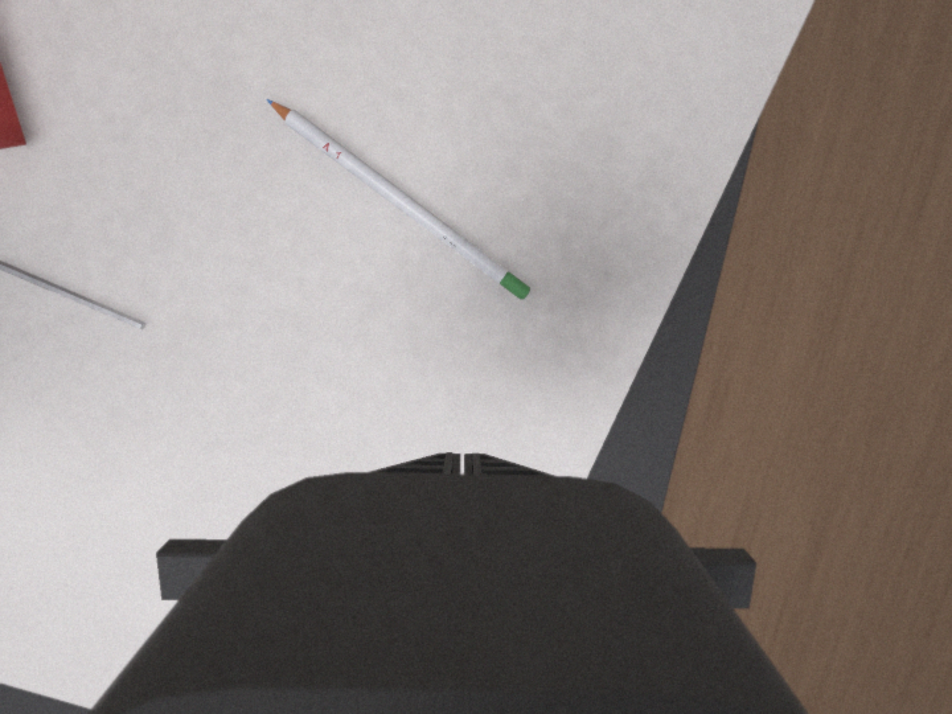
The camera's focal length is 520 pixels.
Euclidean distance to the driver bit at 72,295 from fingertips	212 mm.
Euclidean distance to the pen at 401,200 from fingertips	136 mm.
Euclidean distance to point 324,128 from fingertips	171 mm.
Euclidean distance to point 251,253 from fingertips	159 mm.
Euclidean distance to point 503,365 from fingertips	112 mm.
